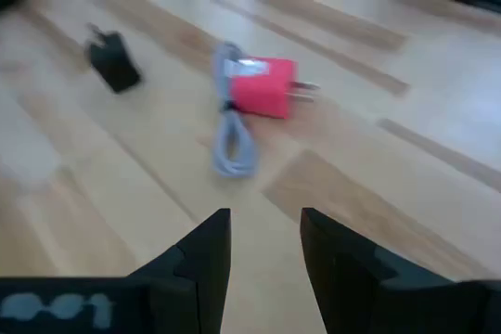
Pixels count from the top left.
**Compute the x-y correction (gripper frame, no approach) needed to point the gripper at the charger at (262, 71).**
right by 4 millimetres, up by 48 millimetres

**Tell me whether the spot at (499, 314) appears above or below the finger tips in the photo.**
below

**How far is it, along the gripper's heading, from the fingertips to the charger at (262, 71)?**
around 123 millimetres

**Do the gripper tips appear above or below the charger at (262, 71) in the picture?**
below

